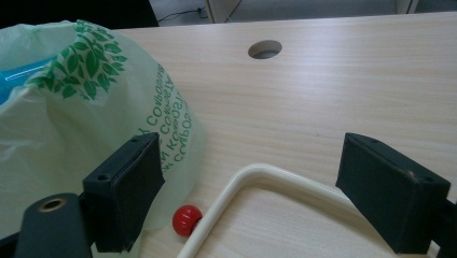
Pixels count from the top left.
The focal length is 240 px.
Question: So the gripper opens to 0.03 m. Is the red knob narrow enough for it?
A) Yes
B) No
Answer: A

Question: The red knob is the destination. Which way should the cream loop handle be pushed: left or right?
A) left
B) right
Answer: A

Question: The direction from the cream loop handle to the red knob in the image: down or up?
A) down
B) up
Answer: A

